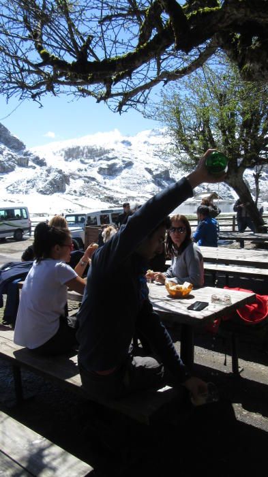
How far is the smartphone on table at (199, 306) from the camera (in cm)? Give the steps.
Edges: (187, 308), (208, 302)
Physical size ≈ 16.5 cm
Apparent size = sqrt((208 - 187)^2 + (308 - 302)^2) = 22 px
Focal length ≈ 400 px
Distance = focal length * physical size / apparent size = 400 * 16.5 / 22 = 300.0 cm
